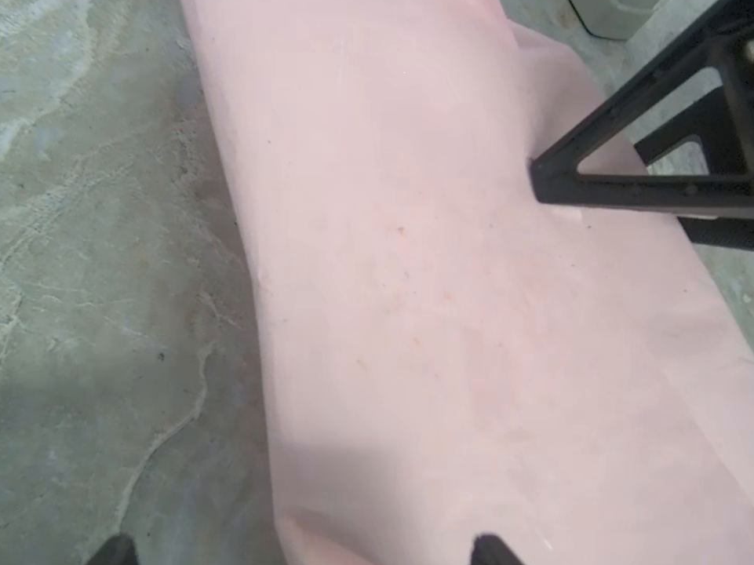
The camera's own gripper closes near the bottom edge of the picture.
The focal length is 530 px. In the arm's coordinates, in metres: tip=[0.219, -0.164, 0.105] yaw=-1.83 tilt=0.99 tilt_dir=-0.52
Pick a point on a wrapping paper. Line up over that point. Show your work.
Wrapping paper: at (518, 382)
Going straight down, the gripper lands at: (208, 551)
Error right in the image ≈ 0.072 m
Error up in the image ≈ 0.040 m
Image right, in the arm's axes = (cos(yaw), sin(yaw)) = (cos(-1.83), sin(-1.83)) = (-0.256, -0.967)
Image up, in the arm's axes = (-sin(yaw), cos(yaw)) = (0.967, -0.256)
Move = error right * image right + error up * image up = 0.072 * (-0.256, -0.967) + 0.040 * (0.967, -0.256) = (0.020, -0.080) m
New position = tip + move = (0.219, -0.164) + (0.020, -0.080) = (0.239, -0.244) m
Length of the move = sqrt(0.020^2 + (-0.080)^2) = 0.082 m
Lined up already (within 0.02 m)? 0.082 >= 0.02, so no
